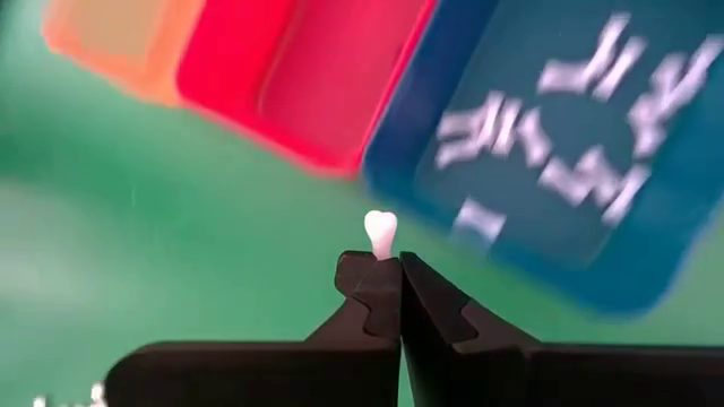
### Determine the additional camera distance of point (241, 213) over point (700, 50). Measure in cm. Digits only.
10.2

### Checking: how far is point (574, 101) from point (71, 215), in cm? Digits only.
42.4

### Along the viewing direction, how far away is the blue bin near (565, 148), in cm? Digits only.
19.7

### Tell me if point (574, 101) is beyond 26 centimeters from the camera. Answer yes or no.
no

